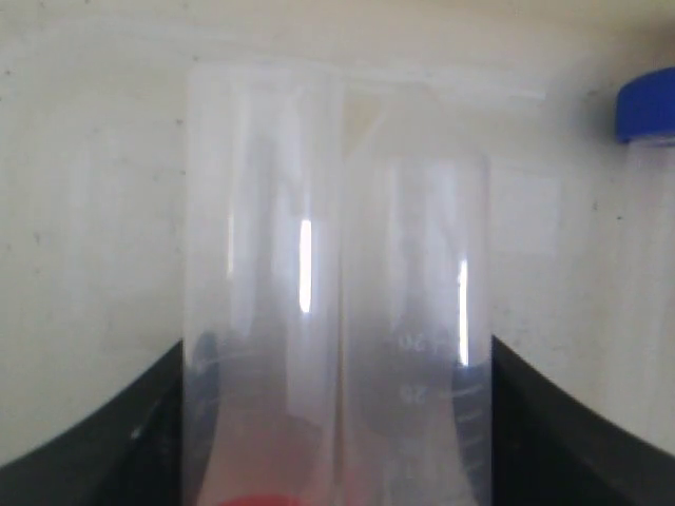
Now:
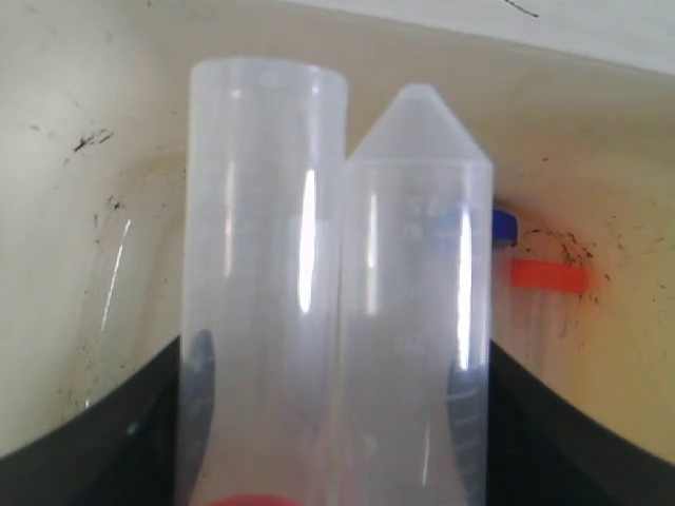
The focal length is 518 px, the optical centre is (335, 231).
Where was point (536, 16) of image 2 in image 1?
out of view
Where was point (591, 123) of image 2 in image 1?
out of view
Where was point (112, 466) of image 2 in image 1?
on the gripper
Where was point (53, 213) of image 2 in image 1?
out of view
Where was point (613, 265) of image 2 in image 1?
out of view
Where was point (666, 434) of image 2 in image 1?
out of view
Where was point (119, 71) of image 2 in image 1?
out of view
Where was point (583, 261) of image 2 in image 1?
out of view
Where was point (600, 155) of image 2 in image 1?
out of view
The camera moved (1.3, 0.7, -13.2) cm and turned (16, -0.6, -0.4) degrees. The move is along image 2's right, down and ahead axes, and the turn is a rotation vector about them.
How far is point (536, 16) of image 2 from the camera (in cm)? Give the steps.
In image 1: out of view, so can't triangulate
Depth ≈ 28.2 cm
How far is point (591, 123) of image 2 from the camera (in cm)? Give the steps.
In image 1: out of view, so can't triangulate
Depth ≈ 15.5 cm
